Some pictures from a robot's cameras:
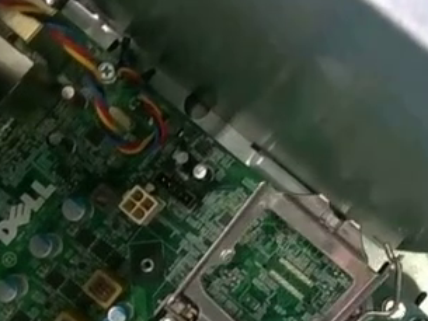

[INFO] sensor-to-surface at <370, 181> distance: 13.0 cm
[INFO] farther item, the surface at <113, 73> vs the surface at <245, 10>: The surface at <113, 73>
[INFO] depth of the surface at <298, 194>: 19.3 cm
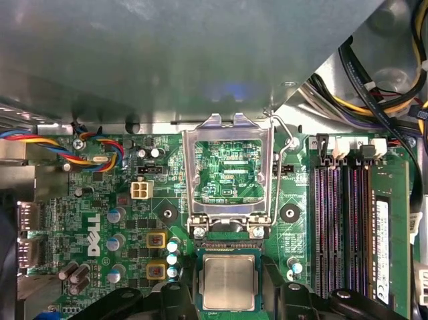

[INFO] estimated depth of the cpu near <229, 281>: 15.2 cm
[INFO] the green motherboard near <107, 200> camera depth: 16.6 cm
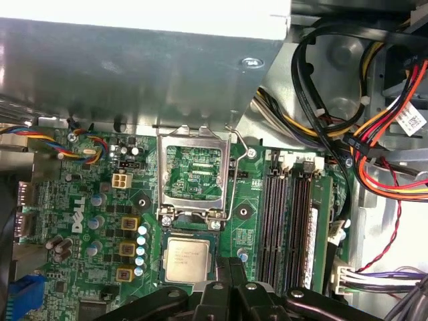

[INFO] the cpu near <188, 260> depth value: 19.0 cm
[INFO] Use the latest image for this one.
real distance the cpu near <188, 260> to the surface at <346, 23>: 21.9 cm
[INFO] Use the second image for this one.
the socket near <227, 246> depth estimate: 15.5 cm
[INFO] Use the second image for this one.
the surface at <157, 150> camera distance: 15.5 cm
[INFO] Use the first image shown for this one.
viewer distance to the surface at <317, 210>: 19.0 cm
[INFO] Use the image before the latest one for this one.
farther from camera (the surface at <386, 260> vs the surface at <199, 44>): The surface at <386, 260>
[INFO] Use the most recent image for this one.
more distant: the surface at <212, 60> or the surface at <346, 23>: The surface at <346, 23>
